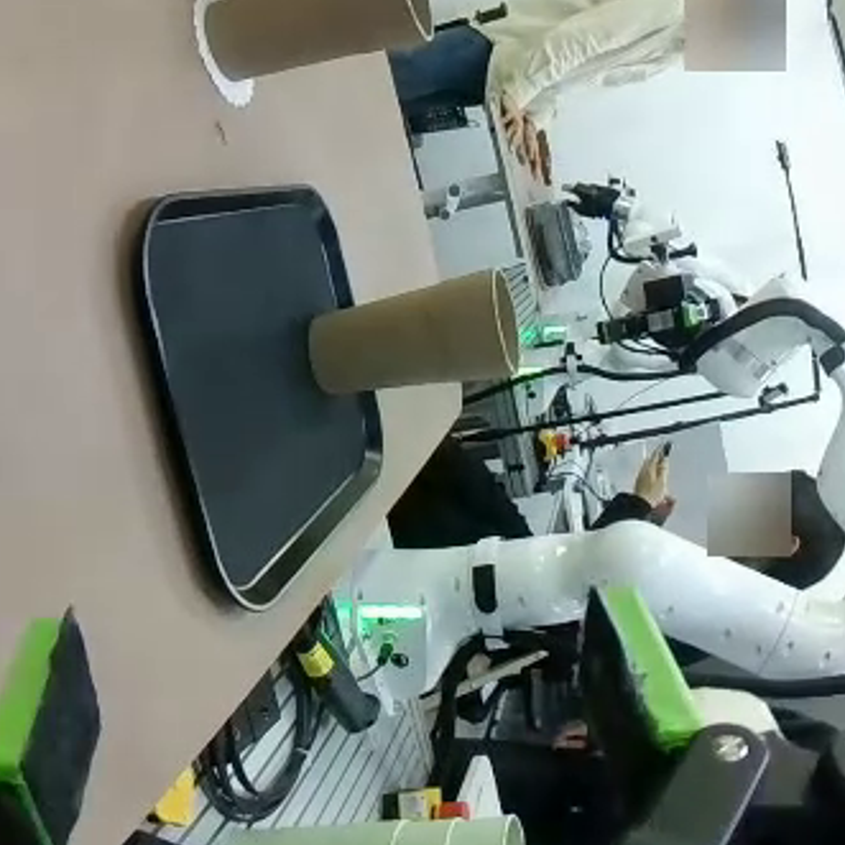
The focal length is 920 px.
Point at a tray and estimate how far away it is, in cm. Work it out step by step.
Position in the image: (241, 266)
Endpoints: (219, 193), (307, 560)
Size in pixels = √((307 − 219)² + (560 − 193)²) = 377 px
Actual size ≈ 26.2 cm
Distance from the camera = focal length × actual size / size in pixels = 920 × 26.2 / 377 = 63.9 cm
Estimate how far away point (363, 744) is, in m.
1.04
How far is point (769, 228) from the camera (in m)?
3.27
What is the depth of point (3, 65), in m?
0.43
